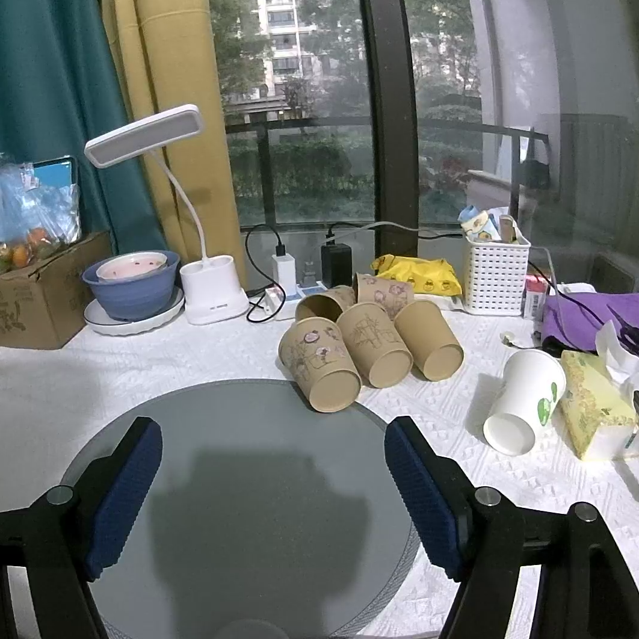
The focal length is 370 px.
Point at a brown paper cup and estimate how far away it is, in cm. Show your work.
Pixel: (313, 349)
Opposite edges: (295, 323), (349, 404)
Size in pixels = sqrt((349 - 295)^2 + (404 - 323)^2) = 97 px
Actual size ≈ 10.2 cm
Distance = focal length * actual size / size in pixels = 370 * 10.2 / 97 = 38.9 cm
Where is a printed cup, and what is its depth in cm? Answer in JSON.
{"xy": [534, 388], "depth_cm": 26.0}
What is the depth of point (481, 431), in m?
0.30
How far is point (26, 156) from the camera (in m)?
0.56
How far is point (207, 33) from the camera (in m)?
0.42
